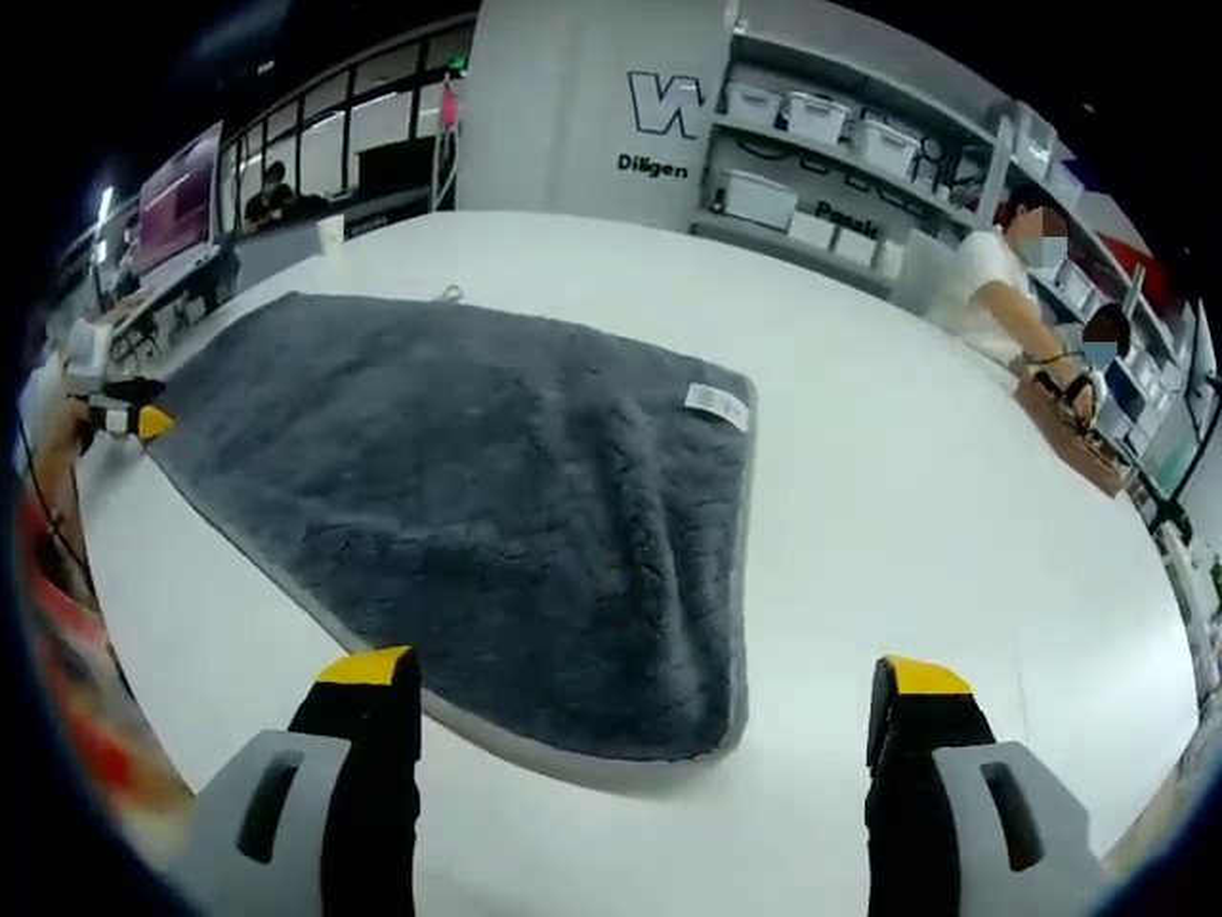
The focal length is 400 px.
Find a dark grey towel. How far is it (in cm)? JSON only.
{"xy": [493, 491], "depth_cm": 21.6}
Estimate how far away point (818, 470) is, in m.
0.276
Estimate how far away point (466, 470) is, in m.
0.225
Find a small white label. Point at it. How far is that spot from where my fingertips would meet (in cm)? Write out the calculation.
Where the fingertips would meet: at (664, 639), depth ≈ 12.8 cm
Small white label: at (707, 400), depth ≈ 30.1 cm
Ahead = object depth - fingertip depth = 30.1 - 12.8 = 17.3 cm
Right of the fingertips ≈ 4.7 cm
Down from the fingertips ≈ -11.2 cm
Distance = √(ahead² + right² + down²) = √(17.3² + 4.7² + (-11.2)²) = 21.1 cm
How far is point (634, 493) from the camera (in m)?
0.215
